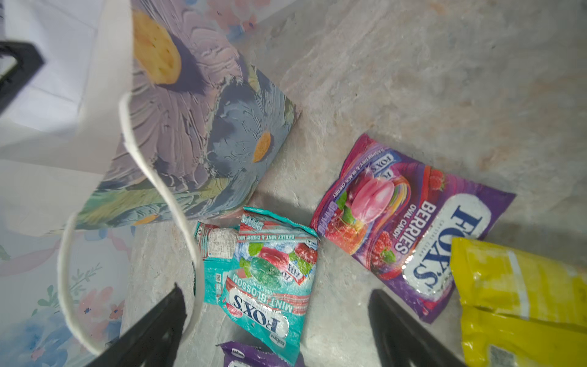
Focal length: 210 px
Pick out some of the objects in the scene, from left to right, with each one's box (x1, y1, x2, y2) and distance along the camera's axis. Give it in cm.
floral paper gift bag: [68, 0, 300, 229], 18.6 cm
teal candy packet: [195, 222, 238, 304], 34.5 cm
teal candy packet: [219, 207, 319, 365], 27.7 cm
purple candy packet: [311, 134, 515, 323], 21.0 cm

